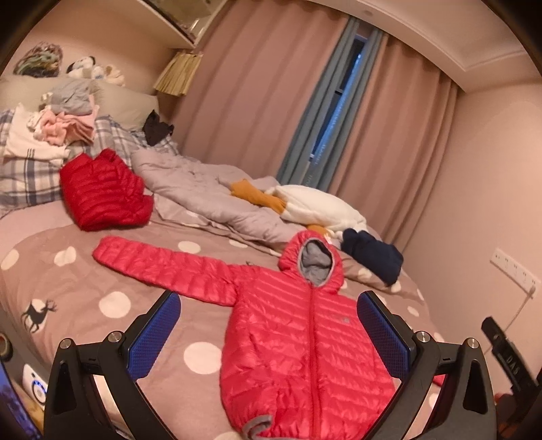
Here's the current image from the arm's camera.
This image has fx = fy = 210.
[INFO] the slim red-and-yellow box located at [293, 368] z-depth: slim red-and-yellow box not found
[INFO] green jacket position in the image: not in view
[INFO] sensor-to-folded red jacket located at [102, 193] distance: 438 mm
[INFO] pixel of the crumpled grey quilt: [210, 200]
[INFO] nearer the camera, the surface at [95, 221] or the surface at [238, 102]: the surface at [95, 221]
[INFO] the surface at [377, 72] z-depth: 1054 mm
